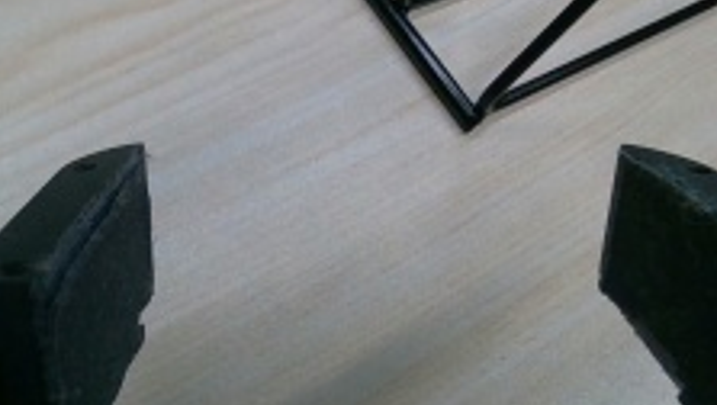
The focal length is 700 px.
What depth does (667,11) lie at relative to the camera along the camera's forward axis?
18.8 centimetres

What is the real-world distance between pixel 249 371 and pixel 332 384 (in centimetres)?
1.5

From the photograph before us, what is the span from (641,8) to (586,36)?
21 mm

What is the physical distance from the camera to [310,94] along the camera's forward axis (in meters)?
0.155

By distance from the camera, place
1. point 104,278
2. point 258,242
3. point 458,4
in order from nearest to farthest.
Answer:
1. point 104,278
2. point 258,242
3. point 458,4

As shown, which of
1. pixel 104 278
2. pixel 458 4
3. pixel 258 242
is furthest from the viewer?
pixel 458 4

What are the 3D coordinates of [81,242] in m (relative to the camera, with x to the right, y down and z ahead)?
(-0.029, 0.004, 0.072)

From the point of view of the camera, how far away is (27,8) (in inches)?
5.88

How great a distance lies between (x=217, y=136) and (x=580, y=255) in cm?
8.1

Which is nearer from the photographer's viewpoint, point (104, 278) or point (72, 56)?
point (104, 278)

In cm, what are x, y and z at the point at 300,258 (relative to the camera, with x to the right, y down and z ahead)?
(-1.2, 1.1, 13.9)

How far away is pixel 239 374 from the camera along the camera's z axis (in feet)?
0.419

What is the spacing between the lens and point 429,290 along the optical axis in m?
0.141

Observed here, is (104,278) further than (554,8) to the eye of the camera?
No

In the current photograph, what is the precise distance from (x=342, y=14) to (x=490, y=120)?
4.3cm

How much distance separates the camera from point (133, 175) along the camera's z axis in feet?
0.289

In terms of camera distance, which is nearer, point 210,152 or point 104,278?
point 104,278

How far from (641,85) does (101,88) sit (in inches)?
5.07

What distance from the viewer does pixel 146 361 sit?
12.5 centimetres

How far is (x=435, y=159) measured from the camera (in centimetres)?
15.4

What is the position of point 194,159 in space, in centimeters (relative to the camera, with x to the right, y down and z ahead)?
(-3.4, -0.9, 14.3)

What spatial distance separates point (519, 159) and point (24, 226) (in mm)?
112

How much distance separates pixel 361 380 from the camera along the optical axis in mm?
132
